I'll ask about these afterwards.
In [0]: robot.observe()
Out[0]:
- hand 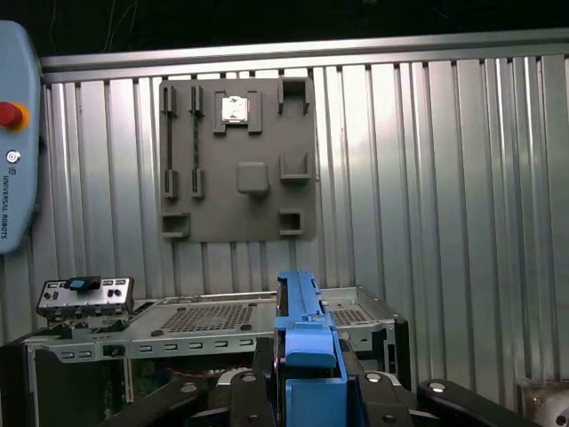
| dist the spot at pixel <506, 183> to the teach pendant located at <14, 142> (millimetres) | 656 |
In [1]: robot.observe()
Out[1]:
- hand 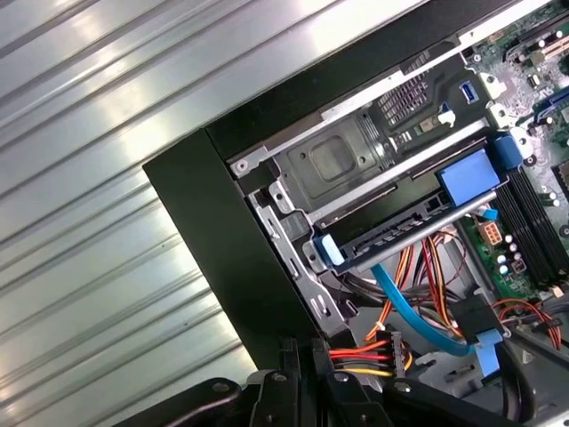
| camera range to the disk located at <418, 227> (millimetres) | 195 |
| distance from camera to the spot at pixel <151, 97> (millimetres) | 340 |
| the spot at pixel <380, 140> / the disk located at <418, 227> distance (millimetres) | 160 |
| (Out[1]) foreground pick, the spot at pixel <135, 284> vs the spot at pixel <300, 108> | spot at pixel <300, 108> |
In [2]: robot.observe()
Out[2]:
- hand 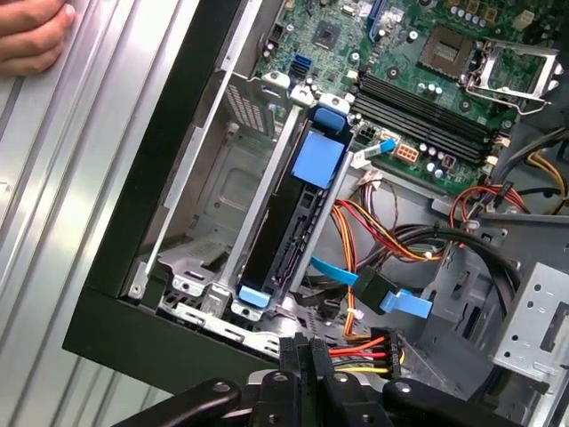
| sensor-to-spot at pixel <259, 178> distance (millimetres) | 345 |
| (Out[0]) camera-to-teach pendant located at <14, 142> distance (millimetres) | 440 |
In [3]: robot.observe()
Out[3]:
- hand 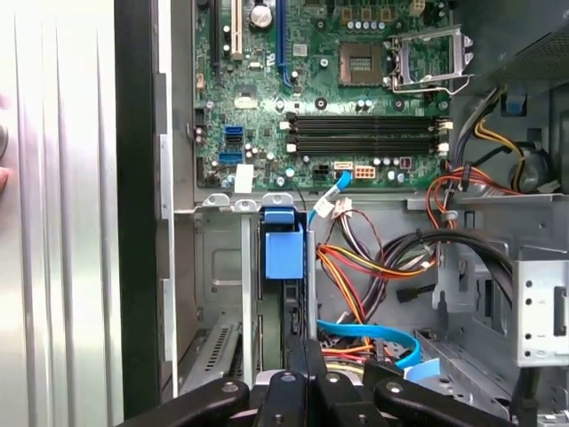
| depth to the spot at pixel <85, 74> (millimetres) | 348 |
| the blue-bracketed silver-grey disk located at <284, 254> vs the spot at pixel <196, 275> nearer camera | blue-bracketed silver-grey disk located at <284, 254> |
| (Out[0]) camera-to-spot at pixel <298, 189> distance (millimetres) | 475 |
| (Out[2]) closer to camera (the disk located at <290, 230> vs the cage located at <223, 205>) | disk |
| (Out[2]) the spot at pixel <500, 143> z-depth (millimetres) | 314 |
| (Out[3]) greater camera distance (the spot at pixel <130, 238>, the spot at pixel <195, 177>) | spot at pixel <195, 177> |
